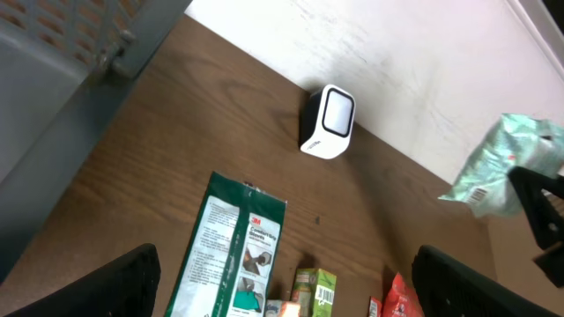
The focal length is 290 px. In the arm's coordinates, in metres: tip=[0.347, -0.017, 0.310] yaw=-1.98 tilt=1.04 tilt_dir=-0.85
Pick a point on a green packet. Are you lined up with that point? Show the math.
Green packet: pixel (226, 271)
Where the gripper would land if lowered straight down: (119, 279)
Offset right in the picture ≈ 0.126 m
Offset up in the picture ≈ 0.014 m
Picture right, in the arm's axes = (cos(yaw), sin(yaw)) = (cos(-1.98), sin(-1.98)) = (-0.398, -0.917)
Picture up, in the arm's axes = (-sin(yaw), cos(yaw)) = (0.917, -0.398)
Move = offset right × picture right + offset up × picture up = 0.126 × (-0.398, -0.917) + 0.014 × (0.917, -0.398) = (-0.037, -0.121) m
New position = tip + move = (0.347, -0.017) + (-0.037, -0.121) = (0.310, -0.138) m
Distance to move = √((-0.037)² + (-0.121)²) = 0.127 m
Lined up (within 0.02 m)? 0.127 ≥ 0.02, so no
